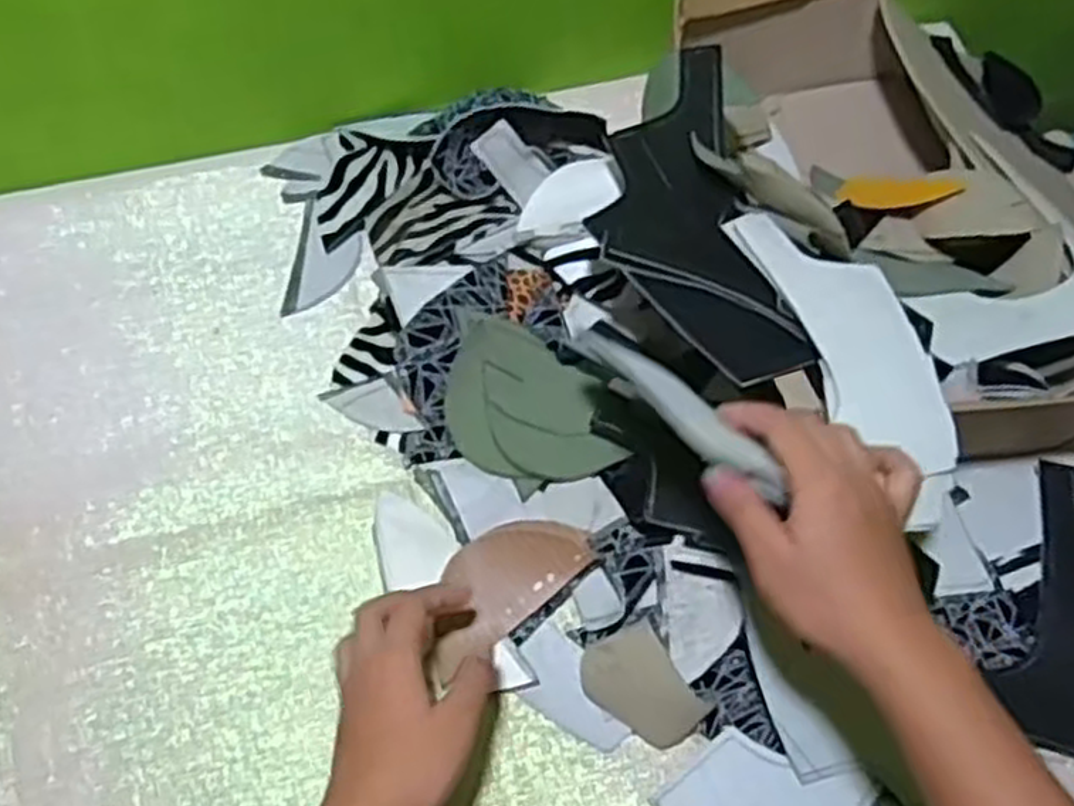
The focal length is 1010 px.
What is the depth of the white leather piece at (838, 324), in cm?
54.7
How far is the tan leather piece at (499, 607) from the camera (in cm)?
58.2
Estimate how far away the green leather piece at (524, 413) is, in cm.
61.8
